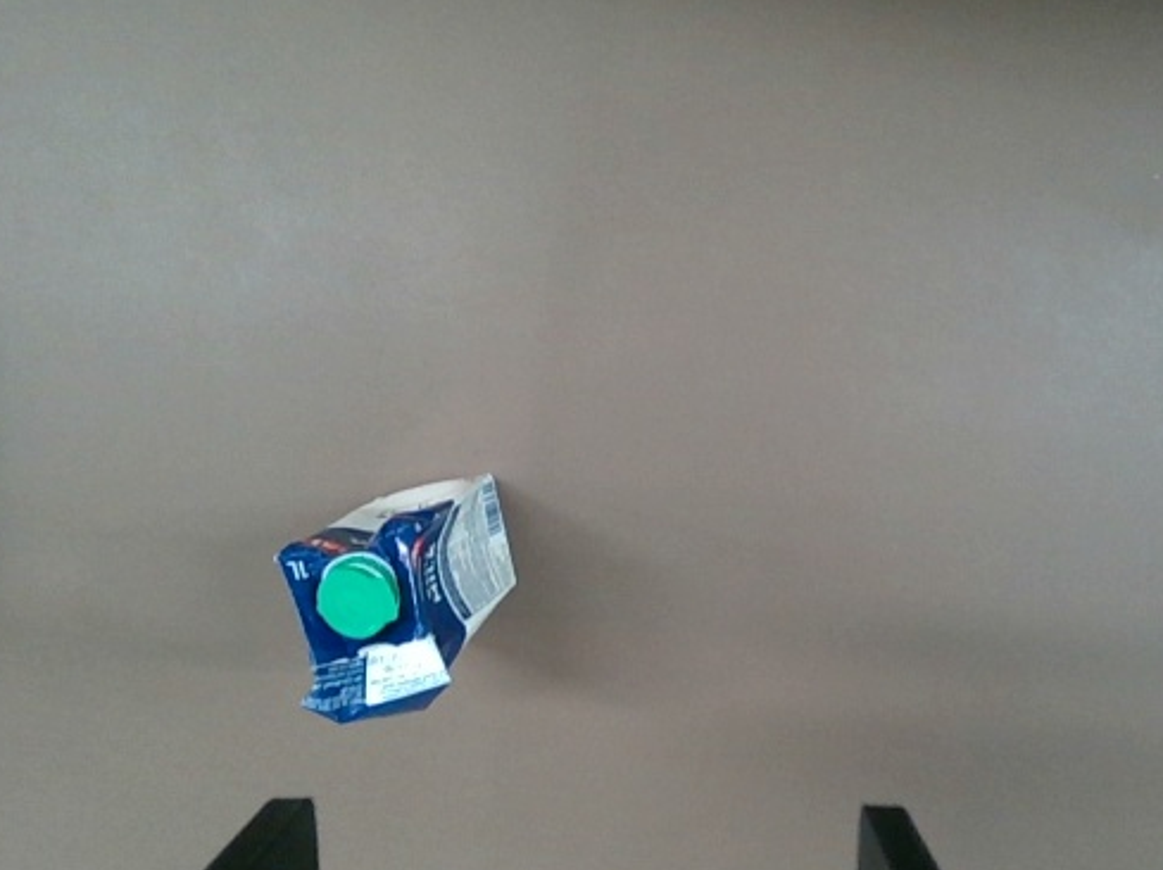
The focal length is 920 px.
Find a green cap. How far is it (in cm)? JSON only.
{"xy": [357, 602], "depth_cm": 37.4}
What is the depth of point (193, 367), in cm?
54.8
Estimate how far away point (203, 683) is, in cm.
57.2
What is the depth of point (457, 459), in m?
0.560
